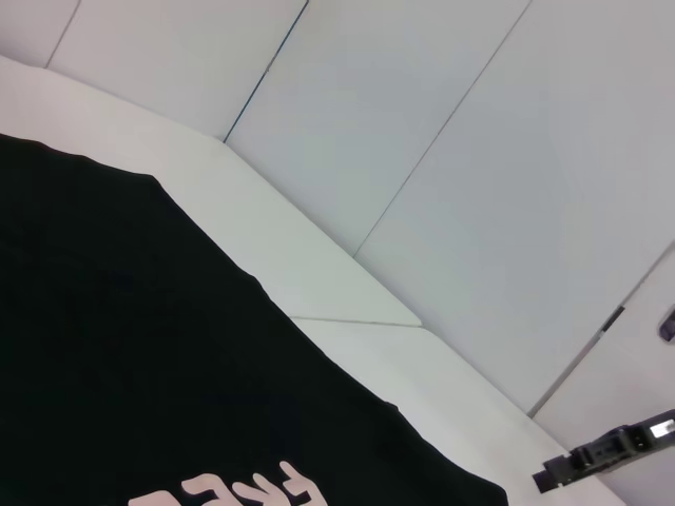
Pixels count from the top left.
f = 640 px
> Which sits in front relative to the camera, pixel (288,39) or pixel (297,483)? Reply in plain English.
Pixel (297,483) is the nearer one.
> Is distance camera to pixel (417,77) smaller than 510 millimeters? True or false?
False.
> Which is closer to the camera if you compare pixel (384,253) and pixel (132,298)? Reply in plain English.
Pixel (132,298), I think.
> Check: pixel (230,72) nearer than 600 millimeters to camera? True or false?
False.
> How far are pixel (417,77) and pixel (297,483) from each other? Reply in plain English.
Roughly 782 millimeters.
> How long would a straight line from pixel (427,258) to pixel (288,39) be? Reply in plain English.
Close to 492 millimeters.
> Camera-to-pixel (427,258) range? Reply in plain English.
Looks like 1037 millimeters.
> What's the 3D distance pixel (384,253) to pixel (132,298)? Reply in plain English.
Straight line: 614 millimeters.
